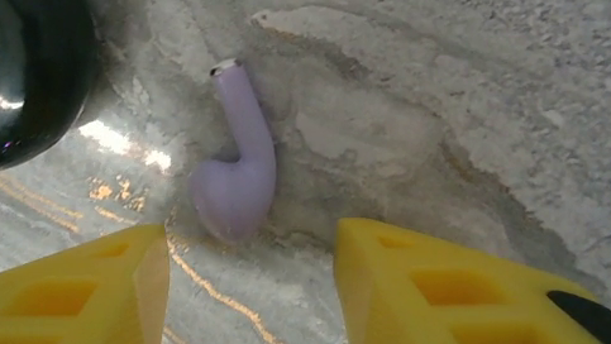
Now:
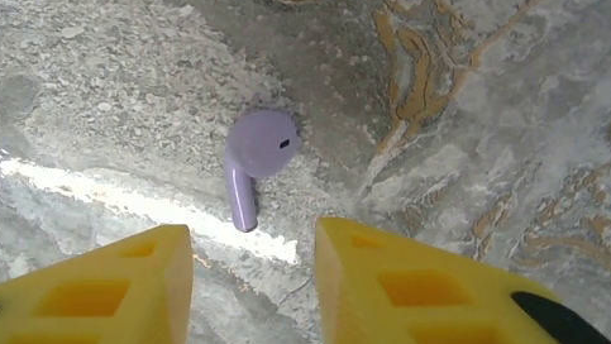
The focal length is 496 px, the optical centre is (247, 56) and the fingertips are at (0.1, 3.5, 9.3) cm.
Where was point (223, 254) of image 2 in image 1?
[499, 162]
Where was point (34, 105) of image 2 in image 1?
out of view
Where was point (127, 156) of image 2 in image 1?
out of view
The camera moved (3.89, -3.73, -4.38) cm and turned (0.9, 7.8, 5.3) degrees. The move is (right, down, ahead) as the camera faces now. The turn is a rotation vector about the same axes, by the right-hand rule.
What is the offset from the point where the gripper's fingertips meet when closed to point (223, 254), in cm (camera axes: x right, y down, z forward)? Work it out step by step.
In image 1: (499, 162)
Lens distortion: small
Corrected for the turn = (499, 162) rotated by (-0.9, -7.8, -5.3) degrees = (428, 144)
Shift in x = 428 − 223 = 205 px
Pixels from centre = 428 − 247 = 181 px
Depth = (focal length × move right − pixels from centre × move ahead) ÷ shift = (496 × 3.89 − 181 × (-4.38)) ÷ 205 = (1929.44 − (-792.78)) ÷ 205 = 2722.22 ÷ 205 = 13.3 cm
Right of the camera = (x − centre x) × depth ÷ focal length = (223 − 247) × 13.3 ÷ 496 = -0.6 cm
Down from the camera = (y − centre y) × depth ÷ focal length = (254 − 56) × 13.3 ÷ 496 = 5.3 cm
From the fingertips = (right, down, depth) − fingertips = (-0.6, 5.3, 13.3) − (0.1, 3.5, 9.3) = (-0.7, 1.8, 4.0) cm
If I closed now, would that point be between the fingertips? no
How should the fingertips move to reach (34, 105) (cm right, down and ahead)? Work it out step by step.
In image 1: out of view, so can't triangulate
Estimated depth ≈ 12.8 cm
Right of the camera = (x − centre x) × depth ÷ focal length = (34 − 247) × 12.8 ÷ 496 = -5.5 cm
Down from the camera = (y − centre y) × depth ÷ focal length = (105 − 56) × 12.8 ÷ 496 = 1.3 cm
From the fingertips = (right, down, depth) − fingertips = (-5.5, 1.3, 12.8) − (0.1, 3.5, 9.3) = (-5.6, -2.2, 3.5) cm
If I closed now, would that point be between the fingertips? no
